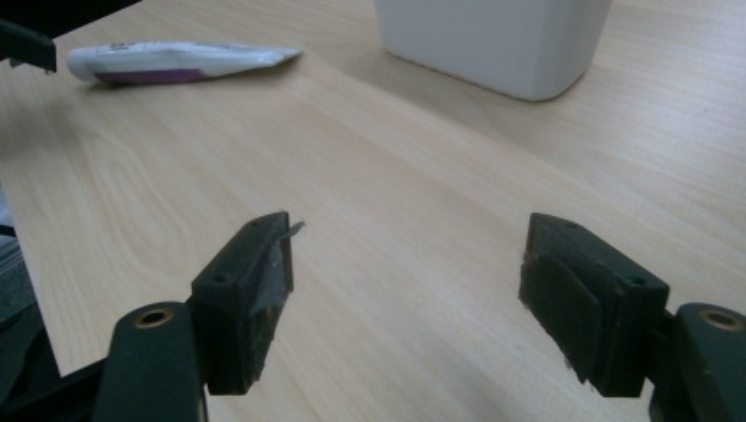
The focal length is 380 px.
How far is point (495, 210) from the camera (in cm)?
18.7
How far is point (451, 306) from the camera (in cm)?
16.0
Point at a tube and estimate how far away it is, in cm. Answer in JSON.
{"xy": [157, 62], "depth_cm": 30.6}
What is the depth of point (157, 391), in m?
0.05
